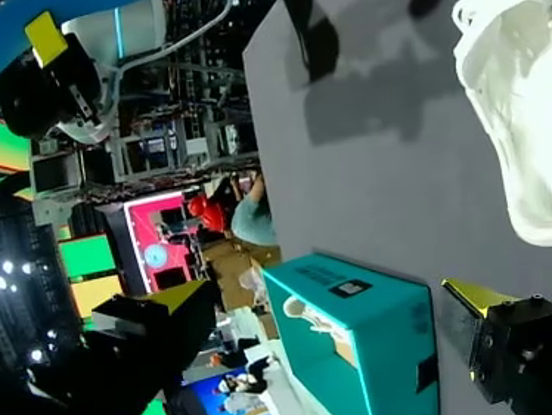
Relative to the camera, the spot at pixel (374, 80) sits at a depth of 0.403 metres.
The image puts the spot at pixel (350, 371) at a depth of 0.669 metres.
As for the spot at pixel (198, 399) and the spot at pixel (225, 304), the farther away is the spot at pixel (198, 399).
Out of the spot at pixel (428, 15) and the spot at pixel (381, 257), closest to the camera is the spot at pixel (428, 15).
From the spot at pixel (225, 304) to the spot at pixel (381, 257) it is 3.043 metres.
Going straight from the spot at pixel (374, 80) to the spot at pixel (350, 371) covers 0.641 metres.
The spot at pixel (232, 248) lies at a distance from the spot at pixel (428, 15) of about 3.165 metres.
